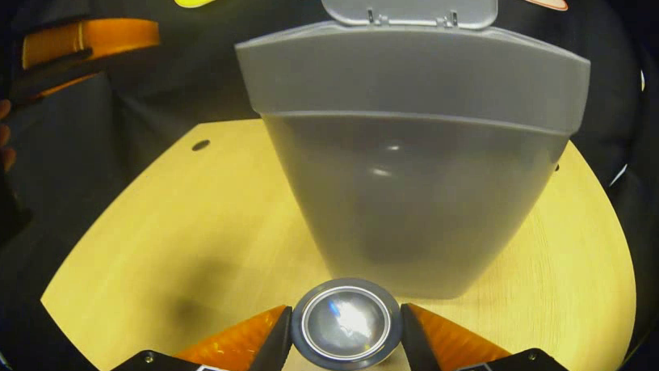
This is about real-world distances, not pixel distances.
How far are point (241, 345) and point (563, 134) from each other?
18.7cm

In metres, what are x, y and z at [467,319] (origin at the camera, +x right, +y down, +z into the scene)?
(0.147, 0.163, 0.215)

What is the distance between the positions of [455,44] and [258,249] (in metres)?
0.335

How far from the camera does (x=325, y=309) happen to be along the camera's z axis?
0.413 ft

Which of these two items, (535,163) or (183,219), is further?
(183,219)

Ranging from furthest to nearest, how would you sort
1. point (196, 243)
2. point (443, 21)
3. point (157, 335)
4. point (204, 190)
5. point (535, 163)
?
point (204, 190) → point (196, 243) → point (157, 335) → point (443, 21) → point (535, 163)

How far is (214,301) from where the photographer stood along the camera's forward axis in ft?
0.892

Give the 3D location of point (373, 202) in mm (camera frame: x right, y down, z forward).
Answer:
(25, 11, 145)

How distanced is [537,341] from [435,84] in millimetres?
314

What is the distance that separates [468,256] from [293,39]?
0.621ft

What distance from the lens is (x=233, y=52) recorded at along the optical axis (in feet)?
1.697

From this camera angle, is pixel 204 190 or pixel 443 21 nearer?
pixel 443 21

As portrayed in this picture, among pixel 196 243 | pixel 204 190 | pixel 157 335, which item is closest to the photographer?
pixel 157 335

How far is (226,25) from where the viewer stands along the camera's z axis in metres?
0.462

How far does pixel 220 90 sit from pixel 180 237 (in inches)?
17.97

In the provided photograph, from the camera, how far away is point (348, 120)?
4.36 inches

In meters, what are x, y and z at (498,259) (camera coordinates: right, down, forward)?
(0.216, 0.105, 0.267)

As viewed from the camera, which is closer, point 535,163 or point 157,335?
point 535,163

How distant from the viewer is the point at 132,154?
0.793m

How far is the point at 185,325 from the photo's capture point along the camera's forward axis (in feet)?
0.802

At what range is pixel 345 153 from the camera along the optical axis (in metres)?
0.125

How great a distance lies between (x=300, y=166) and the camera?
0.467ft

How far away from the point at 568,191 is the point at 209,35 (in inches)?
34.44
